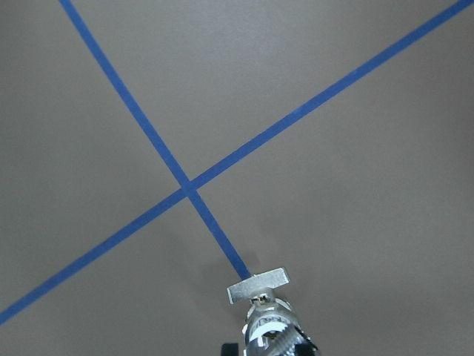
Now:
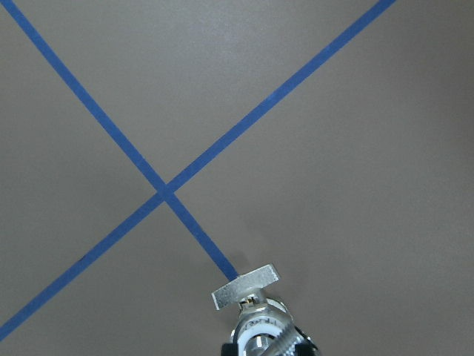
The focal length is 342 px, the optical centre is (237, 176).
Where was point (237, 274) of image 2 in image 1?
[248, 272]
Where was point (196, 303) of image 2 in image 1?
[207, 294]
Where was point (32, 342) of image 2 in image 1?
[49, 313]
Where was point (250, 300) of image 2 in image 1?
[262, 298]
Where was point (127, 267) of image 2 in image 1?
[146, 254]
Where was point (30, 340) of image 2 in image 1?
[48, 311]
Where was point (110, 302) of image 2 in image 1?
[127, 284]
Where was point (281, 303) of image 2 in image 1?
[287, 303]
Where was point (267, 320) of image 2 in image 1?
[279, 319]
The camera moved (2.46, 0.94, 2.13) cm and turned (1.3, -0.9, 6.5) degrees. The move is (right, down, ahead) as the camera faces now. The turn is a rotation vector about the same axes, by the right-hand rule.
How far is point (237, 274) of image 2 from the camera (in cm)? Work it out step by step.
Same point in image 1: (248, 272)
Lens distortion: small
Corrected for the turn = (248, 272) rotated by (-1.3, 0.9, -6.5) degrees = (265, 278)
Parallax in x = 265 − 237 = 28 px
Pixels from centre = 265 − 237 = 28 px
Depth = (focal length × move right − pixels from centre × move ahead) ÷ parallax = (342 × 2.46 − 28 × 2.13) ÷ 28 = (841.32 − 59.64) ÷ 28 = 781.68 ÷ 28 = 27.9 cm
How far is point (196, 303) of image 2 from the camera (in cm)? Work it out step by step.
Same point in image 1: (207, 294)
Lens distortion: small
Corrected for the turn = (207, 294) rotated by (-1.3, 0.9, -6.5) degrees = (226, 305)
Parallax in x = 226 − 196 = 30 px
Pixels from centre = 226 − 237 = -11 px
Depth = (focal length × move right − pixels from centre × move ahead) ÷ parallax = (342 × 2.46 − (-11) × 2.13) ÷ 30 = (841.32 − (-23.43)) ÷ 30 = 864.75 ÷ 30 = 28.8 cm
